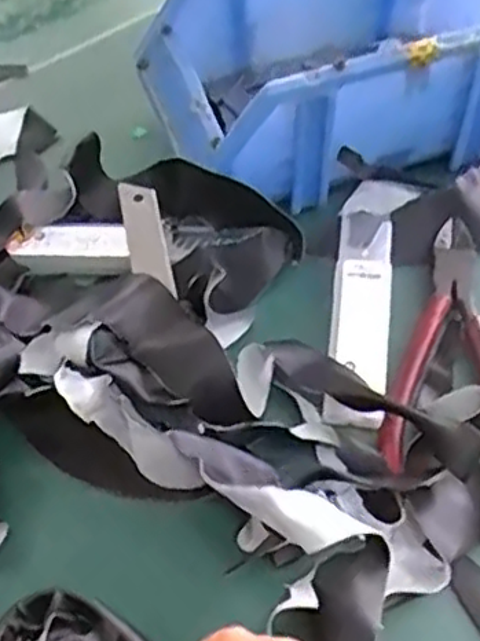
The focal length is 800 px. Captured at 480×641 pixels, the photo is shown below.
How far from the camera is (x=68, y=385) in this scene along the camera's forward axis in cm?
33.1

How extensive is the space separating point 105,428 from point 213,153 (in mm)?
143

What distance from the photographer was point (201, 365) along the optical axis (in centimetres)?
34.2

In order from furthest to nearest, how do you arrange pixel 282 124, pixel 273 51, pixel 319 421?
pixel 273 51, pixel 282 124, pixel 319 421

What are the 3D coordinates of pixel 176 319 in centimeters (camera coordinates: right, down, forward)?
(-2.8, 0.0, 36.0)

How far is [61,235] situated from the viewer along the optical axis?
402 mm

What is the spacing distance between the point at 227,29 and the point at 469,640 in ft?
1.105

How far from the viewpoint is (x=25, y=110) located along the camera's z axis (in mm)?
477

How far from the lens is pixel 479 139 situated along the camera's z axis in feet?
1.398

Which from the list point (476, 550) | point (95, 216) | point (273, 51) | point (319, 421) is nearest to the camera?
point (476, 550)

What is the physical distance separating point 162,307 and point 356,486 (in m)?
0.117

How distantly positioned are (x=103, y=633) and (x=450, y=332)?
211mm

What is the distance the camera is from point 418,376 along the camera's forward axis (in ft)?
1.164

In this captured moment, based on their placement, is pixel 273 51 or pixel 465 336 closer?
pixel 465 336

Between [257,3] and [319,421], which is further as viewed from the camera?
[257,3]

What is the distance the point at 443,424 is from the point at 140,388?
124 millimetres

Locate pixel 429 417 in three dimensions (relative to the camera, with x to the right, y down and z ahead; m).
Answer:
(0.074, 0.039, 0.318)

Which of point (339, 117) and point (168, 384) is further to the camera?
point (339, 117)

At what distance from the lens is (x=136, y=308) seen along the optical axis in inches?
14.02

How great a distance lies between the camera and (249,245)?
392 millimetres

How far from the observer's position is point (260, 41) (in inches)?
18.78

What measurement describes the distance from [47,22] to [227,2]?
150 mm

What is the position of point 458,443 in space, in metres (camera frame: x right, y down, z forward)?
(0.083, 0.047, 0.309)
